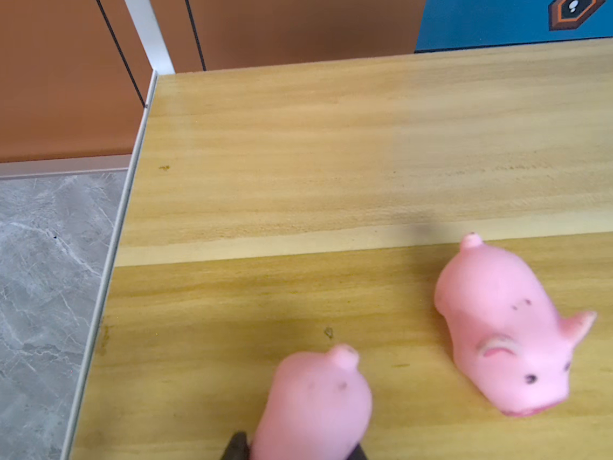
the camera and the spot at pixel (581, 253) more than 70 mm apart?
yes
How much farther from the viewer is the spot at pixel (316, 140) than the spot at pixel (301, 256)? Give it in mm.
33 mm
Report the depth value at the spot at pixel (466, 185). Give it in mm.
160 mm
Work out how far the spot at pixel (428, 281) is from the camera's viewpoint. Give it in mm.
136 mm
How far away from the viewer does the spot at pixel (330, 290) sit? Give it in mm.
135 mm
